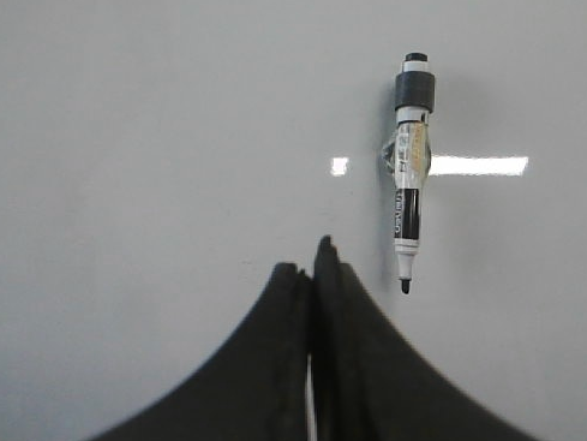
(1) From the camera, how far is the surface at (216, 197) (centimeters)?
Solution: 35.6 cm
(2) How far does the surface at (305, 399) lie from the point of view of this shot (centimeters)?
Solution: 8.5 cm
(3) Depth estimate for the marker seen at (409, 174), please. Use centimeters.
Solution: 32.8 cm
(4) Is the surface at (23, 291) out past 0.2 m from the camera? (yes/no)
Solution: yes
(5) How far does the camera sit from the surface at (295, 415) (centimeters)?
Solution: 7.2 cm
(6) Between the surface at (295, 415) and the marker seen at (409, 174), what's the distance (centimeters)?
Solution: 26.8 cm
